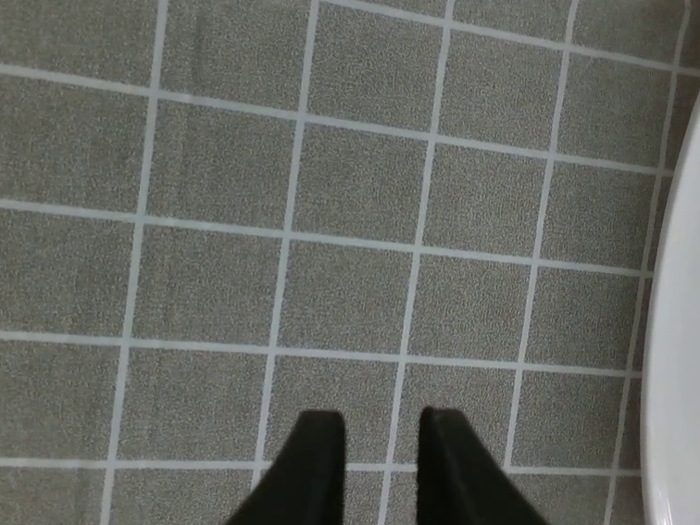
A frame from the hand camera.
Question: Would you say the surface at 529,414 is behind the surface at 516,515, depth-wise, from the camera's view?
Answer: yes

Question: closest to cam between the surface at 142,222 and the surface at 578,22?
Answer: the surface at 142,222

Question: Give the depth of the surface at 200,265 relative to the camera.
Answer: 27.2cm

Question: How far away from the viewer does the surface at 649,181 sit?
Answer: 32.3cm

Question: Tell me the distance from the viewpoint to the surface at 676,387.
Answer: 32.4cm

